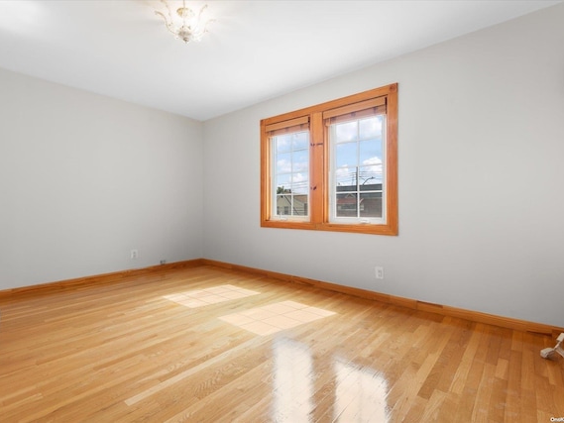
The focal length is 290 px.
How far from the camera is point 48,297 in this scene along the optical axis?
319 cm

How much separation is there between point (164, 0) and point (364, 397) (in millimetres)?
3010

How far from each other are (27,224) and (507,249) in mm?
4973

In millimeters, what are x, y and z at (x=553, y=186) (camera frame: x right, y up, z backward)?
(2110, 193, -2382)

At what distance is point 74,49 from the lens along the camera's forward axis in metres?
2.84

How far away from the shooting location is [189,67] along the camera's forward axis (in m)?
3.31

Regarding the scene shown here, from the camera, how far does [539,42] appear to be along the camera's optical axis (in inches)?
95.9

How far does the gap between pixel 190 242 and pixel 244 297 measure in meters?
2.19

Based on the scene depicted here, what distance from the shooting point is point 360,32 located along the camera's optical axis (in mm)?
2701

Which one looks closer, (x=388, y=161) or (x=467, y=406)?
(x=467, y=406)

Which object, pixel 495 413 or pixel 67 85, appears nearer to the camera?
pixel 495 413

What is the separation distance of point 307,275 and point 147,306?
1964mm

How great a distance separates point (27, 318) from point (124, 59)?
108 inches

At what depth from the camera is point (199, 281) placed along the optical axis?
3.98 m

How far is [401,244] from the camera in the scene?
122 inches

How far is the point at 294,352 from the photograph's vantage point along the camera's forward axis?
2.06m

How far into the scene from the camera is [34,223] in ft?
11.1

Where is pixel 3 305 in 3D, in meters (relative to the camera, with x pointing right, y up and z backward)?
(-2.89, -0.98, -2.89)

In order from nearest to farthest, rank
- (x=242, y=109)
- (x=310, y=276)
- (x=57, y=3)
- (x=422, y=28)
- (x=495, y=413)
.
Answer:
(x=495, y=413), (x=57, y=3), (x=422, y=28), (x=310, y=276), (x=242, y=109)

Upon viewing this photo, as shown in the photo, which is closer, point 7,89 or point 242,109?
point 7,89

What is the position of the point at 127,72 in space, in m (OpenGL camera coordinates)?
(-1.83, 1.64, -3.36)

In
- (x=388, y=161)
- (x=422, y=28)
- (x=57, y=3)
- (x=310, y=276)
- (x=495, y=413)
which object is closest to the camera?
(x=495, y=413)

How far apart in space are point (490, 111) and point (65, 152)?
4.71 m
